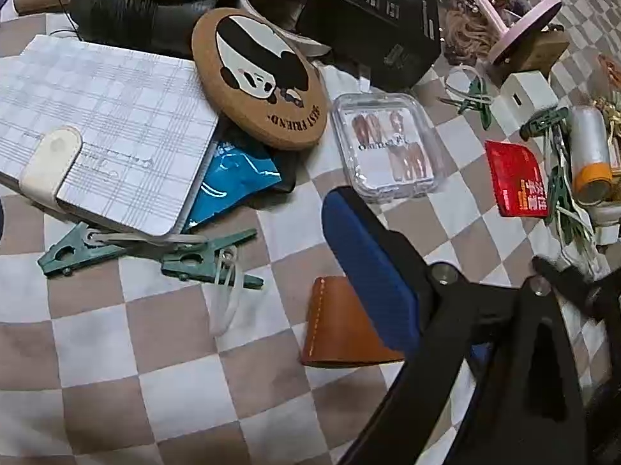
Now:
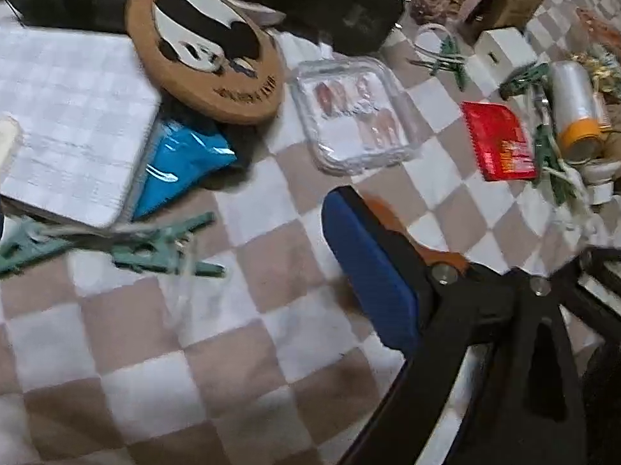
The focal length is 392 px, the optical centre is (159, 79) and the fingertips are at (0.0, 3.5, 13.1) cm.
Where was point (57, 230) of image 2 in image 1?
[112, 236]
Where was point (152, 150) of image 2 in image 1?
[205, 168]
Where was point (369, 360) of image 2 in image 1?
[383, 374]
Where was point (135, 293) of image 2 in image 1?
[179, 299]
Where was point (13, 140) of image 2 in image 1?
[72, 147]
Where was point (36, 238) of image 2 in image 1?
[89, 243]
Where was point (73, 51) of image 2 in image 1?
[132, 69]
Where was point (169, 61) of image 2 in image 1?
[229, 87]
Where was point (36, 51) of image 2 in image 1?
[95, 66]
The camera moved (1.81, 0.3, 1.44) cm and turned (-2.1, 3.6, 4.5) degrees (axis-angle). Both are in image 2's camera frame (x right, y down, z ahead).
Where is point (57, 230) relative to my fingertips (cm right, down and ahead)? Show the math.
Match in image 1: (112, 236)
Lens distortion: too large to triangulate
Estimated depth ≈ 16.9 cm
Right of the camera ≈ -4.8 cm
Down from the camera ≈ 7.0 cm
Offset = (right, down, depth) - fingertips = (-4.8, 7.0, 16.9) - (0.0, 3.5, 13.1) = (-4.8, 3.5, 3.8) cm
If I closed now, would that point be between the fingertips? no
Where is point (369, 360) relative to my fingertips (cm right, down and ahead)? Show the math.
Match in image 1: (383, 374)
Lens distortion: too large to triangulate
Estimated depth ≈ 13.3 cm
Right of the camera ≈ 10.2 cm
Down from the camera ≈ 13.6 cm
Offset = (right, down, depth) - fingertips = (10.2, 13.6, 13.3) - (0.0, 3.5, 13.1) = (10.2, 10.1, 0.2) cm
If I closed now, would that point be between the fingertips? no
